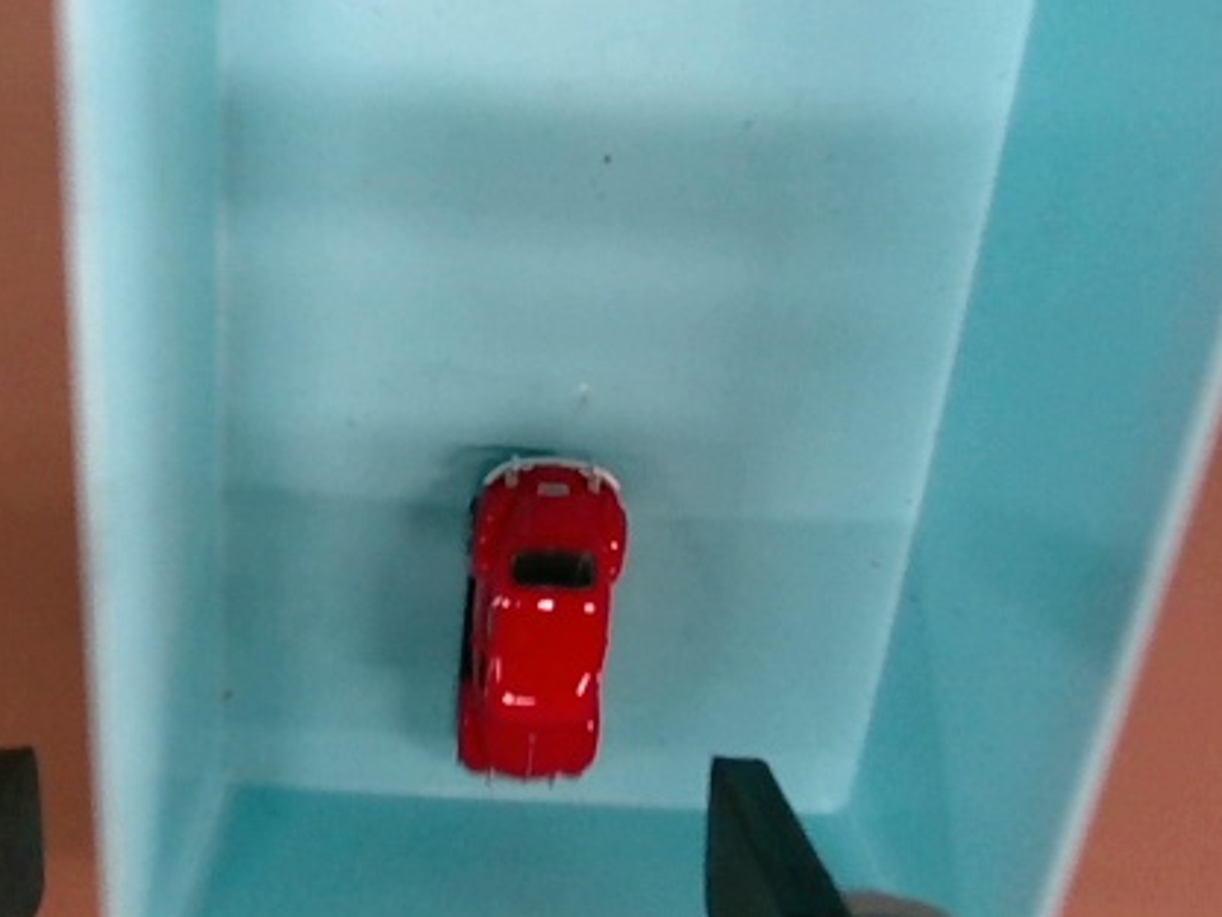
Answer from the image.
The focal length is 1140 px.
width of the toy? Roughly is fine.
about 4 cm
How far is the box seen at column 148, row 542 away from the toy seen at column 544, row 615? Roughly is fine.
about 11 cm
From the camera's point of view, is the toy or the box farther away?
the toy
